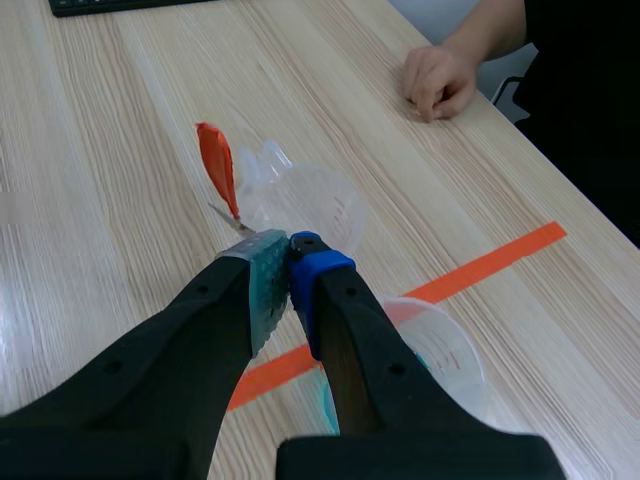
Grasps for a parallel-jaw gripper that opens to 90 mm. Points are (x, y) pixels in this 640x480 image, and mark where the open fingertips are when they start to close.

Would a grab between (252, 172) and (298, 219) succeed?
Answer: No

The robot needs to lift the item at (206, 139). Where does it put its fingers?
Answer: [[198, 199], [240, 162]]

